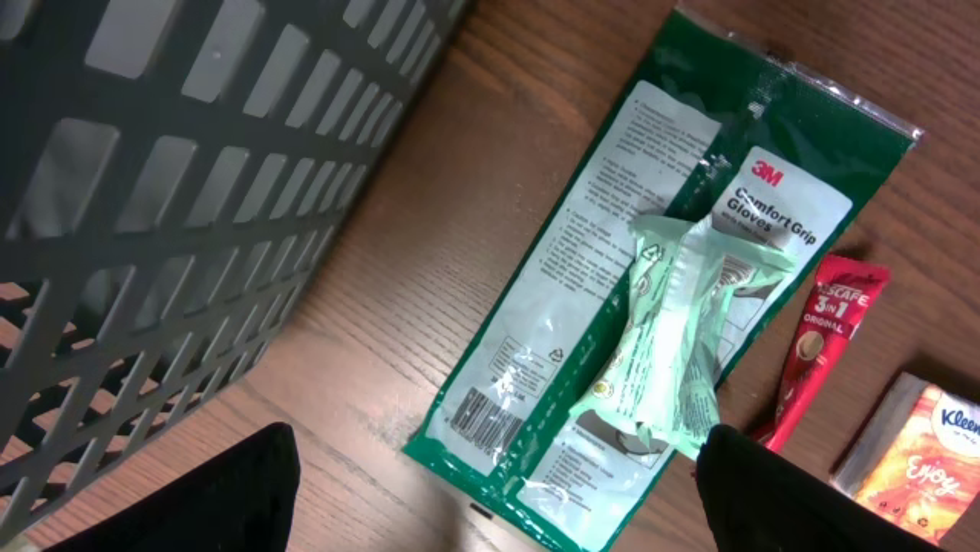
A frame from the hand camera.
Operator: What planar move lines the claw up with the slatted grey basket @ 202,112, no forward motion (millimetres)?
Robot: left: 66 millimetres, up: 56 millimetres
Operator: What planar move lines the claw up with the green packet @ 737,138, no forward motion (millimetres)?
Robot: right: 129 millimetres, up: 23 millimetres
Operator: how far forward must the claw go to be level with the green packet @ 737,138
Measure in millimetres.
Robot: 196 millimetres
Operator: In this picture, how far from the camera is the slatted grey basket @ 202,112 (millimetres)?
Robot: 115 millimetres
